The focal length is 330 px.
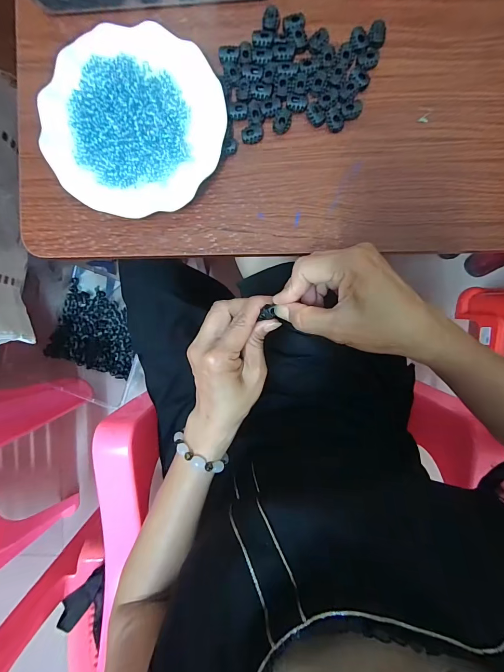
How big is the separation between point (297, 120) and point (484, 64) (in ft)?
0.644

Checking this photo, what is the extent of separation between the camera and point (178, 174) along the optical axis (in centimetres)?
34.6

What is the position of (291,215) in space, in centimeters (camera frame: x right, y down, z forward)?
(4.2, -12.9, 35.8)

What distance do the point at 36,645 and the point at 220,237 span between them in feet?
2.792

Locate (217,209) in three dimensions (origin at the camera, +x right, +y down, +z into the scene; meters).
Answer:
(-0.037, -0.139, 0.363)

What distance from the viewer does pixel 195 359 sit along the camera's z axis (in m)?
0.283

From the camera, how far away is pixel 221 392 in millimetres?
286

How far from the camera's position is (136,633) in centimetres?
29.0

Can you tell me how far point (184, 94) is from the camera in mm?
345

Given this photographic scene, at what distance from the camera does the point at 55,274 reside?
0.879m

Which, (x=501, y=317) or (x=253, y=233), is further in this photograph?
(x=501, y=317)

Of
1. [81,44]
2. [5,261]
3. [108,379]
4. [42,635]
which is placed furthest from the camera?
[108,379]

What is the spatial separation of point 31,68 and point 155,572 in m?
0.550

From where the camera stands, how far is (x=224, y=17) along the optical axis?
358 mm

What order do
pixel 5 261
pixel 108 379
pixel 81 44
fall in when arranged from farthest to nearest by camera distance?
pixel 108 379 > pixel 5 261 > pixel 81 44

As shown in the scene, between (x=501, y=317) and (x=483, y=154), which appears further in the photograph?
(x=501, y=317)

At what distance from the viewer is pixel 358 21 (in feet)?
1.116

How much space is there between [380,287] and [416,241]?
6.42 inches

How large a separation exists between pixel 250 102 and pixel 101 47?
16.0cm

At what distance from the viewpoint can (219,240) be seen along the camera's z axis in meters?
0.364

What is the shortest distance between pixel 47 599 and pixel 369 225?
0.741 metres

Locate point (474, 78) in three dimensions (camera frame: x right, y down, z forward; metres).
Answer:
(0.228, -0.264, 0.341)

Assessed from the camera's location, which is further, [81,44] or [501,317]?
[501,317]
